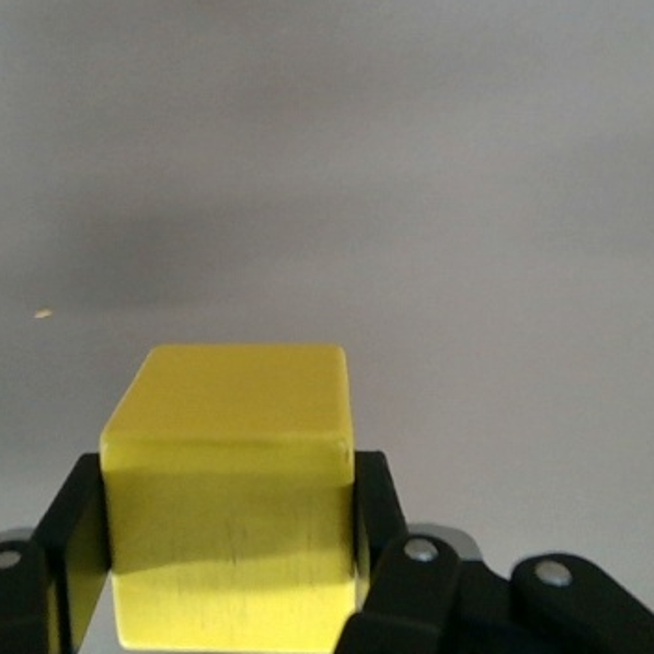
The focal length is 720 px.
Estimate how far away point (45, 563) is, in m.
0.113
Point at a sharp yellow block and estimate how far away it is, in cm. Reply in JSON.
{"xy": [231, 517], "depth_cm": 13.7}
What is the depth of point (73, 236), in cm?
36.2
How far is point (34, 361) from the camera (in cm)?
39.4
